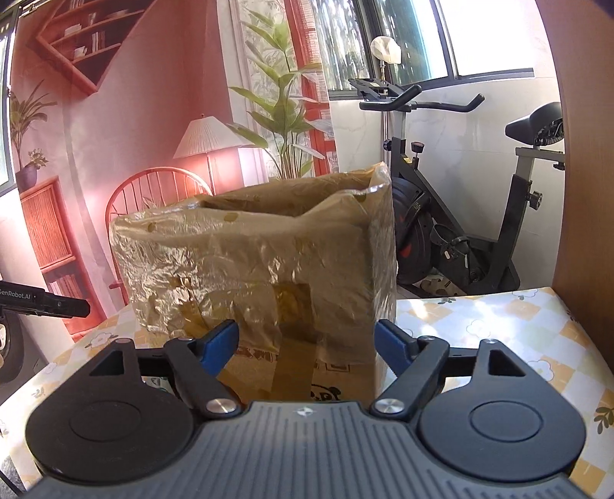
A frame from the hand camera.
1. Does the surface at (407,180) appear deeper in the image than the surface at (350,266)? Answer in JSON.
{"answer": true}
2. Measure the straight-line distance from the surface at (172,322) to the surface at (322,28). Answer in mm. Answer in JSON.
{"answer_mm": 1827}
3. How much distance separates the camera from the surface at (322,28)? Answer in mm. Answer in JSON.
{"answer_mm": 1356}
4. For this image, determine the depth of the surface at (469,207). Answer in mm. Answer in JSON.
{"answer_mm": 1157}
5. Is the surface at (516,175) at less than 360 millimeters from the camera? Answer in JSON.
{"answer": false}
